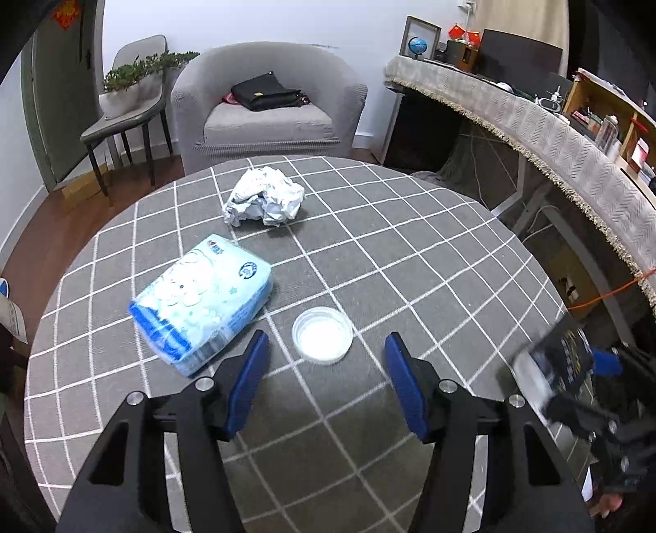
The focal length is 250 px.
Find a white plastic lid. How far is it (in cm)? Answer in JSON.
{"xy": [322, 335], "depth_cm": 13.0}
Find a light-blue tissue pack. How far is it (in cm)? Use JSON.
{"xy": [203, 304], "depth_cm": 11.6}
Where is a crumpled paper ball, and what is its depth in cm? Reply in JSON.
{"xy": [264, 196], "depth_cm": 15.8}
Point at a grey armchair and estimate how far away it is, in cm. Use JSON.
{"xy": [268, 126], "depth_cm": 77.4}
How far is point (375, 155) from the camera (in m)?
1.437
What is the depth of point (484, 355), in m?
0.138
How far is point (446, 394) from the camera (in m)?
0.071
